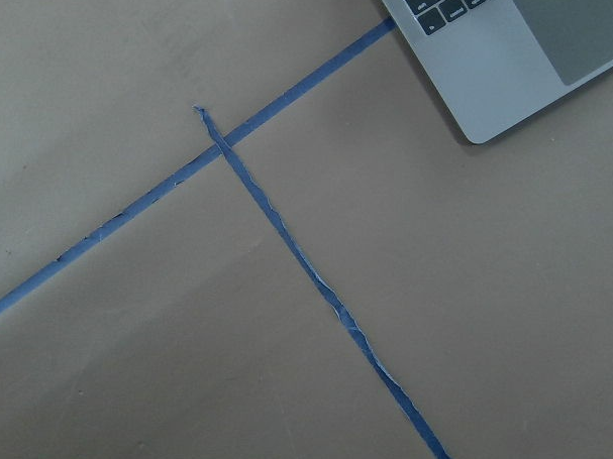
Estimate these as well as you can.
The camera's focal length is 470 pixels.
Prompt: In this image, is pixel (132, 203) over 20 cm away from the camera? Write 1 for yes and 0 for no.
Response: 1

